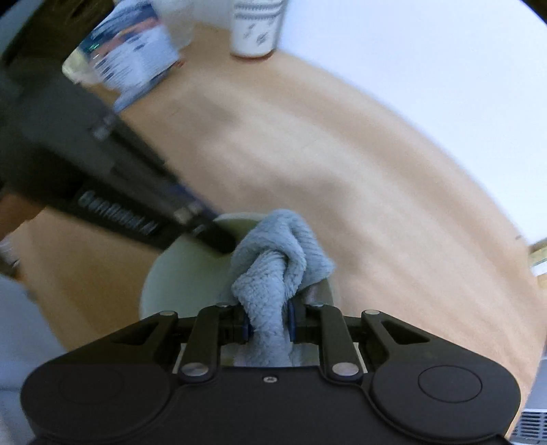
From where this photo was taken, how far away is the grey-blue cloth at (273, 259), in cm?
Estimated at 12.4 cm.
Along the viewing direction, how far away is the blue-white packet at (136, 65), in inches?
9.3 in or so.
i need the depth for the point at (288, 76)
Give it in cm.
29.9 cm from the camera.
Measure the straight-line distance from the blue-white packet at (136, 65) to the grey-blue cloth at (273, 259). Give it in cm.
Estimated: 31.0 cm.
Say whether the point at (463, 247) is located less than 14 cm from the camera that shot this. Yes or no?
no
